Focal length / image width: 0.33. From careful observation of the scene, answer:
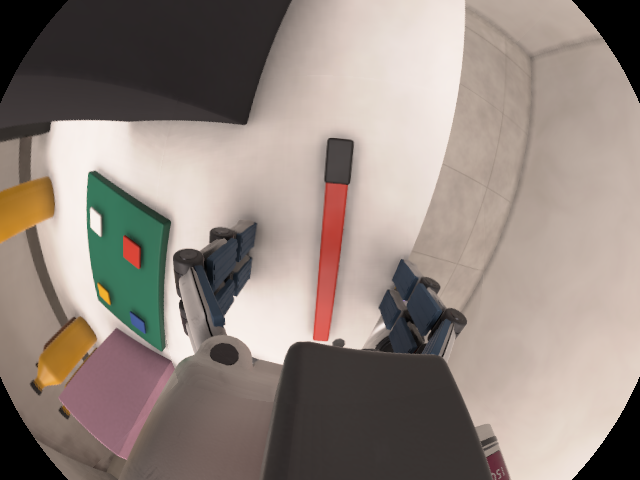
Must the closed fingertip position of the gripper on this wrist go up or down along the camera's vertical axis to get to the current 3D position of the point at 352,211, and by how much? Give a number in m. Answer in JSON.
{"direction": "up", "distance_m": 0.043}

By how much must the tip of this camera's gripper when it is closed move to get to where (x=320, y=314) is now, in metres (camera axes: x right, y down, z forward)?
(-0.002, 0.034, 0.010)

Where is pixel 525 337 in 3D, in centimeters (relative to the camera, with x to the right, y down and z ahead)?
(96.3, 45.7, 56.3)

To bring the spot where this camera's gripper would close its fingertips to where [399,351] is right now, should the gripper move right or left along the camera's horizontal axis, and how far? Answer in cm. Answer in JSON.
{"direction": "right", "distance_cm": 4.8}

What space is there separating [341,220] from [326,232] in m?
0.01

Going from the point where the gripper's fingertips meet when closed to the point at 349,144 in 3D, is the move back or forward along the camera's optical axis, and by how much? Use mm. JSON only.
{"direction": "back", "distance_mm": 35}

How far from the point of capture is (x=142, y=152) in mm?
123

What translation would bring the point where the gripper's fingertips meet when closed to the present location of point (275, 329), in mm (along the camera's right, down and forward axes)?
(-43, 58, 31)

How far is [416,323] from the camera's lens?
10.5 cm

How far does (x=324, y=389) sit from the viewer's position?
23 millimetres

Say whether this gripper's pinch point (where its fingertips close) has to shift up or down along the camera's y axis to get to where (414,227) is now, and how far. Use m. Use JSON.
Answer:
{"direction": "up", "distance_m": 0.033}

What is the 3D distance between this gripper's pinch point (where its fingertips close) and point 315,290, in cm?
2.1

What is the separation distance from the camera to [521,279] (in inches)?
27.48

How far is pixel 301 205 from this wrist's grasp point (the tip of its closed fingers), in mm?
50

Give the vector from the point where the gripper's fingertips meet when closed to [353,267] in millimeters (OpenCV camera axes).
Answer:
(23, -4, 5)

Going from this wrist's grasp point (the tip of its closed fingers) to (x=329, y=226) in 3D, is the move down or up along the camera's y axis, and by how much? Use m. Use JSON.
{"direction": "up", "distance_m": 0.033}

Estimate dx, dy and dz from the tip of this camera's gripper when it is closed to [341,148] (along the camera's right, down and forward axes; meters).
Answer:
(0.010, -0.078, -0.034)

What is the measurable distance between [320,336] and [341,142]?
0.492 feet

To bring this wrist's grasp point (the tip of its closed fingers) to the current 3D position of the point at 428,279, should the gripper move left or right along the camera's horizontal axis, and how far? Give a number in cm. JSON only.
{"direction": "right", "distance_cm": 6.8}
